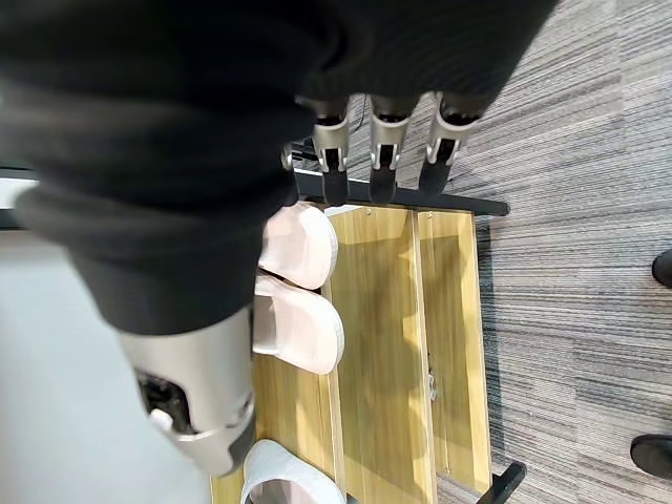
<question>Taking 0.03 meters as the threshold, is the spot at pixel [421, 70] beyond it from the camera? True or false?</question>
<answer>true</answer>
<question>The spot at pixel [503, 294] is how far from the camera? (Unit: m) Leave out the unit.</question>
<answer>0.656</answer>
<question>Give an estimate of the distance between the spot at pixel [501, 271] and the spot at pixel [503, 294]. (Unit: m) Leave out the unit.</question>
<answer>0.046</answer>
<question>Estimate the camera's range to the spot at pixel [385, 222]. (Unit: m) Leave out the unit.</question>
<answer>0.502</answer>
